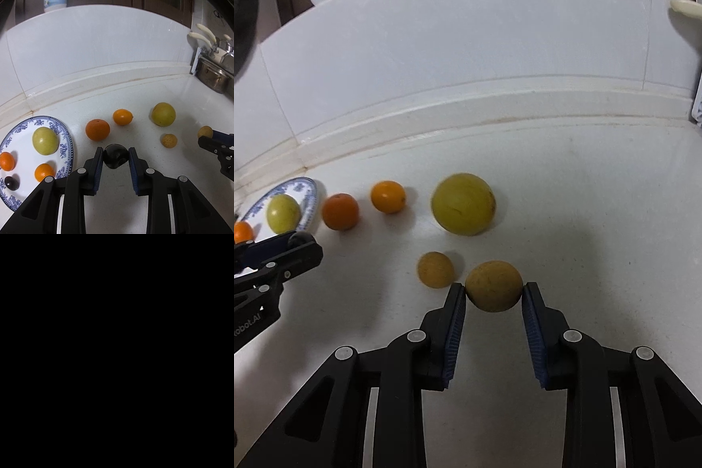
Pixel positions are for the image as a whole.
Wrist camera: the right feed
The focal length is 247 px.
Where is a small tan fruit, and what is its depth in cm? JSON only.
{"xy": [493, 286], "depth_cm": 10.5}
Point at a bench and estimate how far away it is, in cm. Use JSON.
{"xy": [629, 267], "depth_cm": 16.1}
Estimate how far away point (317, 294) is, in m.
0.166
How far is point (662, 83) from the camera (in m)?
0.289
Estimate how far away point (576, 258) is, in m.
0.173
